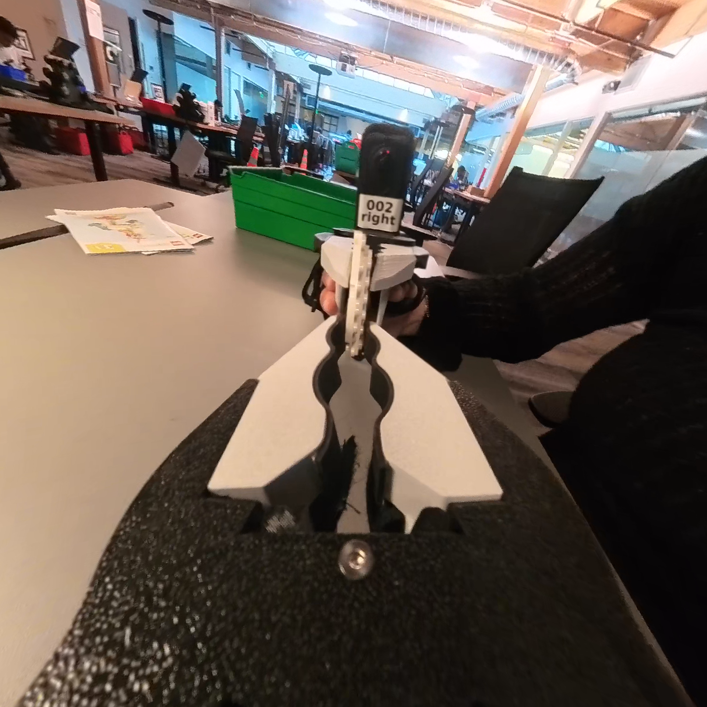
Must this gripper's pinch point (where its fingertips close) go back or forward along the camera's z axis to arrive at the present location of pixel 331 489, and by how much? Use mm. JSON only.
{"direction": "forward", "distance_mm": 35}

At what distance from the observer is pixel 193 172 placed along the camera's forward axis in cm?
377.6

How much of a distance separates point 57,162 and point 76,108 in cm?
180.5

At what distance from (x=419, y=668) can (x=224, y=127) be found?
17.946ft

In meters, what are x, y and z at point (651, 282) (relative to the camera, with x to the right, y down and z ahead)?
(0.284, -0.067, 0.283)

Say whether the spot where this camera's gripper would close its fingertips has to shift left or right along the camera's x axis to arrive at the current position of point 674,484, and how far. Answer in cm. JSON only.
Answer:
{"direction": "right", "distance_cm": 19.1}

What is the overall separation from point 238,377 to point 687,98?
6.082 m

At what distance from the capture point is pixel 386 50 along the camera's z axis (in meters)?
4.721

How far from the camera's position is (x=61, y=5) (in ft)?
14.466

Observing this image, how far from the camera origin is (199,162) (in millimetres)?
3704

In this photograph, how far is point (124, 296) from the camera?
308mm

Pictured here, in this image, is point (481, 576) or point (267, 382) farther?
point (267, 382)

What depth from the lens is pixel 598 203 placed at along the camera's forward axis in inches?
170.17

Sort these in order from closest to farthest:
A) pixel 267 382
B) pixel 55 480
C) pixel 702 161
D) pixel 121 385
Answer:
1. pixel 267 382
2. pixel 55 480
3. pixel 121 385
4. pixel 702 161

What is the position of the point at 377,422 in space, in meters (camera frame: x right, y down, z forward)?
(0.019, 0.055, 0.238)

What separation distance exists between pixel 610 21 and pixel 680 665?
6937 millimetres

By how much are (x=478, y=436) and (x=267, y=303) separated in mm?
330

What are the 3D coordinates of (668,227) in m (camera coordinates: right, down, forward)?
(0.277, -0.111, 0.261)

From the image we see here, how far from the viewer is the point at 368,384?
281 millimetres

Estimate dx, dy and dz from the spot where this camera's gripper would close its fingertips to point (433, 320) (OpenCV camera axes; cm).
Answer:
(9.1, -2.2, 18.3)

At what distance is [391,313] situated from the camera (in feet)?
0.801

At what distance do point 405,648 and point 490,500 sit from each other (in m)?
0.033

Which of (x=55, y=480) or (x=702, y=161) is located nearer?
(x=55, y=480)

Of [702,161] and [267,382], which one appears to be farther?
[702,161]

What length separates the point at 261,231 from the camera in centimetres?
57.6

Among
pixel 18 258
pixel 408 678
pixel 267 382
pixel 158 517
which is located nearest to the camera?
pixel 408 678

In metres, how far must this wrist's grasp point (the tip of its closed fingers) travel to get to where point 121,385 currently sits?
0.184
